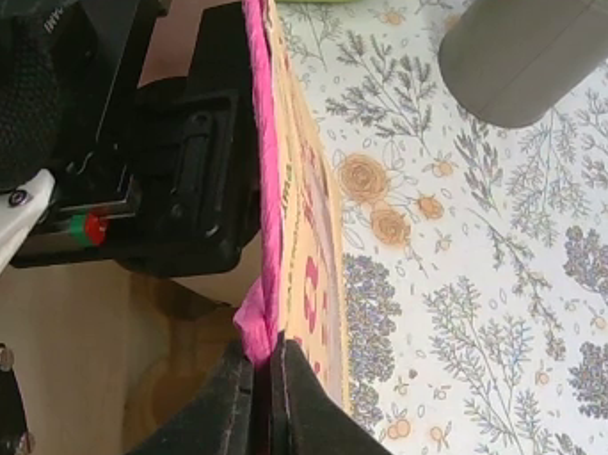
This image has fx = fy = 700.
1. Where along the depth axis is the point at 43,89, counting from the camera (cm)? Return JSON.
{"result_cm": 15.9}
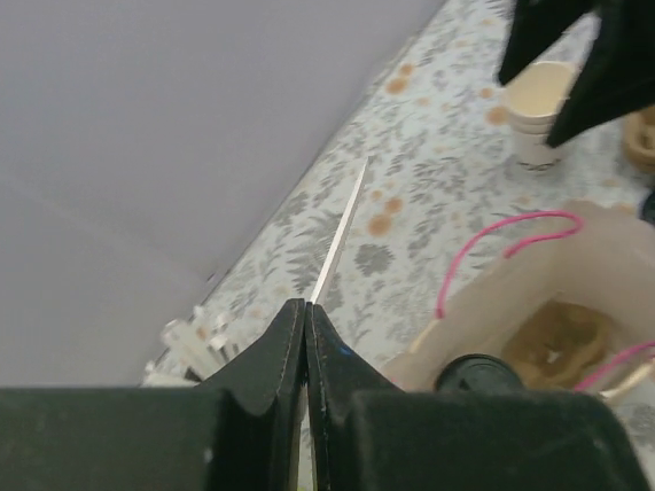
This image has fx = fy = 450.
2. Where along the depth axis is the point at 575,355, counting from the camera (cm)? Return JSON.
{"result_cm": 52.3}
